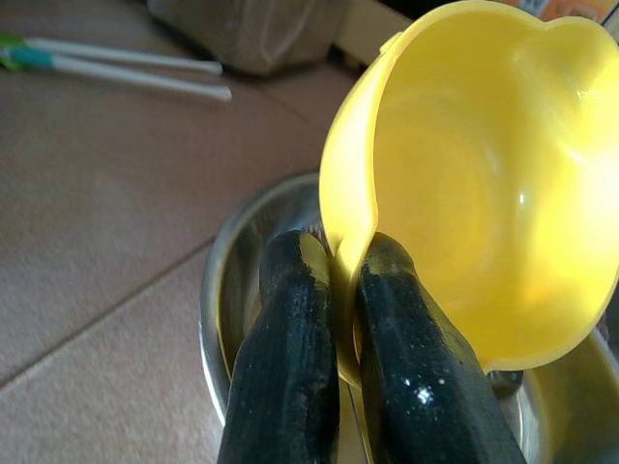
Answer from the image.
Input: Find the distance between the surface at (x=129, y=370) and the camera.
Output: About 127 mm from the camera.
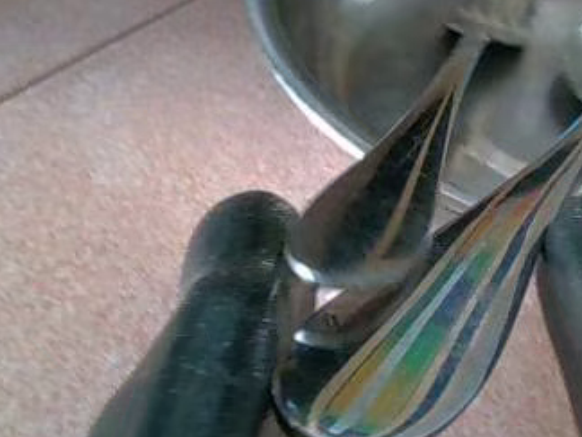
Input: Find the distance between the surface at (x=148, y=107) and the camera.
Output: About 181 mm from the camera.
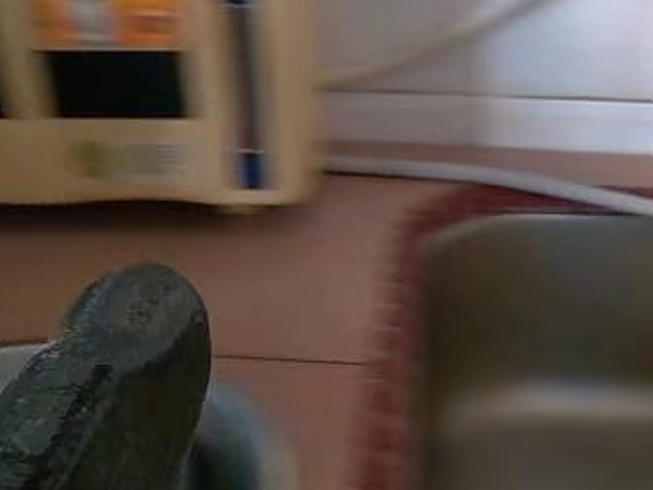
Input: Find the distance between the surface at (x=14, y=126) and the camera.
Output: About 396 mm from the camera.
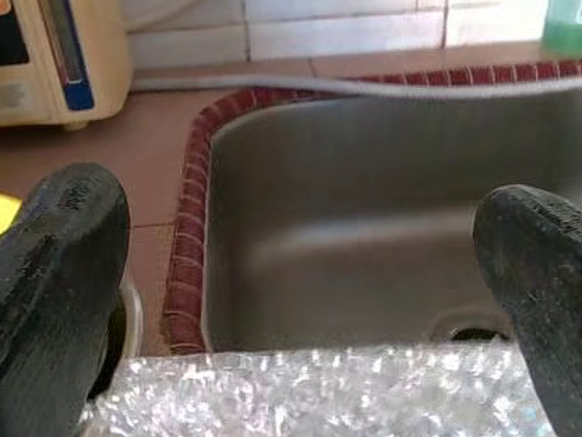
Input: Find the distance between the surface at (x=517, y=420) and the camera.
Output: About 155 mm from the camera.
